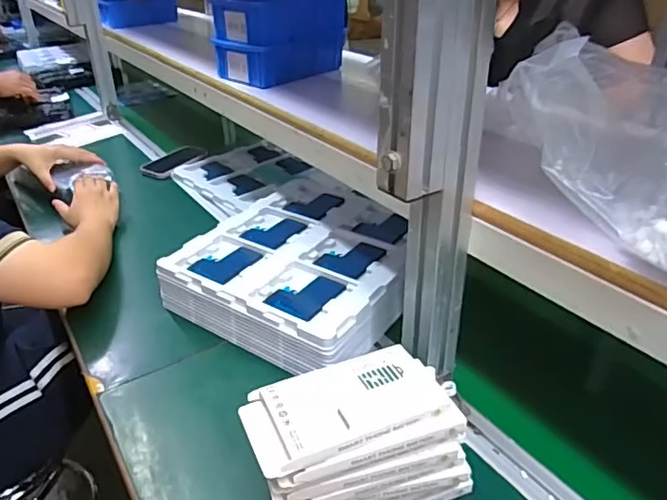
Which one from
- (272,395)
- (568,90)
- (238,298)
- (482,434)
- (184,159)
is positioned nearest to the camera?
(568,90)

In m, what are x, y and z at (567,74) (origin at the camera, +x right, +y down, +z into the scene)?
(0.153, -0.116, 0.379)

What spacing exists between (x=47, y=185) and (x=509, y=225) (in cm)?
82.9

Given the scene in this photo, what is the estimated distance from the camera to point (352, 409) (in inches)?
17.22

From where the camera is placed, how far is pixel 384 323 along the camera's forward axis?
0.692m

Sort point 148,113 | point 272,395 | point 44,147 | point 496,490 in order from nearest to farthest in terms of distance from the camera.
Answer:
point 272,395
point 496,490
point 44,147
point 148,113

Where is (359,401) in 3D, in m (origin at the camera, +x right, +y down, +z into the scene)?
(0.020, 0.120, 0.443)

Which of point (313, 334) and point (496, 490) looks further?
point (313, 334)

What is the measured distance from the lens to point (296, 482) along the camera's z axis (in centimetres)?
40.6

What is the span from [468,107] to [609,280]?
167 millimetres

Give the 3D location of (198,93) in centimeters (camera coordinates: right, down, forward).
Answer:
(-23.8, -27.3, 93.9)

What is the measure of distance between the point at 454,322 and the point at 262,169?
646 millimetres

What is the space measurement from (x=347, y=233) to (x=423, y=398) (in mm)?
358

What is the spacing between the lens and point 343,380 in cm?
45.9

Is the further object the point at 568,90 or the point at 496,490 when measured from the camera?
the point at 496,490

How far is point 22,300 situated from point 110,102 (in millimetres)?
882

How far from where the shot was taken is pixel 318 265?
715 mm

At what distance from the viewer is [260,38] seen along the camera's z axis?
788 millimetres

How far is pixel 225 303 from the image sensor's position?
2.139 feet

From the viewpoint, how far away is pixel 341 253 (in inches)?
29.19

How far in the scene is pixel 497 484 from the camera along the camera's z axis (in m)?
0.524

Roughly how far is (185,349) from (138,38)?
97.9 centimetres

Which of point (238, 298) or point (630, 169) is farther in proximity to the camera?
point (238, 298)
